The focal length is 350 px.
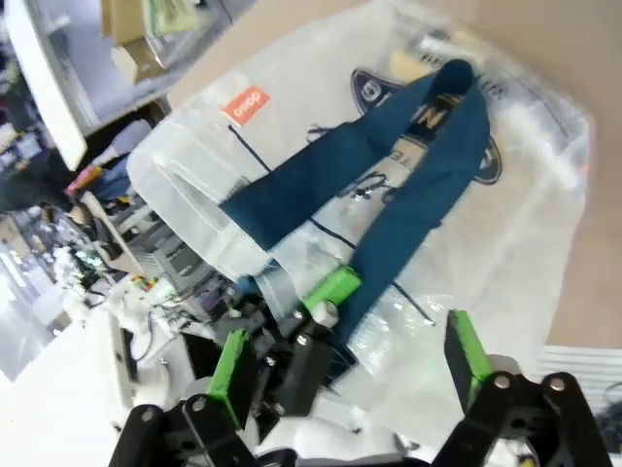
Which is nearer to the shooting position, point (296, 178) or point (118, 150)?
point (296, 178)

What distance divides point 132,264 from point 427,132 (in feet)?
6.899

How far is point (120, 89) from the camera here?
239.8 centimetres

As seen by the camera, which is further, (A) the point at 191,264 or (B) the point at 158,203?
(A) the point at 191,264

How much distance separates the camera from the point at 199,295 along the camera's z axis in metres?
2.351

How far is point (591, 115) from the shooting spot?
0.800 ft

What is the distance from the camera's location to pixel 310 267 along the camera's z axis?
0.721 ft

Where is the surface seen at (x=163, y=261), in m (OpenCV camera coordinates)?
(-0.944, 0.131, 2.109)

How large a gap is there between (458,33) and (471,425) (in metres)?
0.343

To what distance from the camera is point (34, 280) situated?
13.403ft

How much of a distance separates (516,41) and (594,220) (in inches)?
8.18

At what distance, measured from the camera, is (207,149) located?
203mm

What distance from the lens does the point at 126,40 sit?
5.262 feet

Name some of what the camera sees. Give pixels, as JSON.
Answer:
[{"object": "round dark logo", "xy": [375, 90]}]

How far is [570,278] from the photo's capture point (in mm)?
356

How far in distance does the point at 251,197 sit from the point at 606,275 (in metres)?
0.414

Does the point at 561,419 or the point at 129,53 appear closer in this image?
the point at 561,419

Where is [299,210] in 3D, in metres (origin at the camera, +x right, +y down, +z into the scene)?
(-0.007, -0.018, 0.208)
